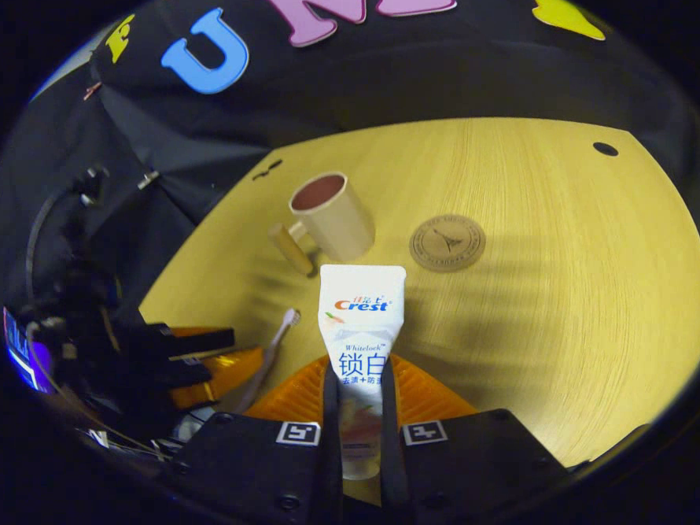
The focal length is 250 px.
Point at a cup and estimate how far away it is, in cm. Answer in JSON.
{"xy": [326, 205], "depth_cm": 26.3}
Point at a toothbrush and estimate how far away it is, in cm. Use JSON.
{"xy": [290, 319], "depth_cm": 28.8}
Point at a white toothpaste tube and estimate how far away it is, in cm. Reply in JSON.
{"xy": [360, 311], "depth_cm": 14.1}
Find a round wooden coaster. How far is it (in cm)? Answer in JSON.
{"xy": [447, 238], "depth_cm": 28.4}
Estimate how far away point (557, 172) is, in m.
0.27
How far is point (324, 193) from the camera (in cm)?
30.7
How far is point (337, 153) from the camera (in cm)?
57.6
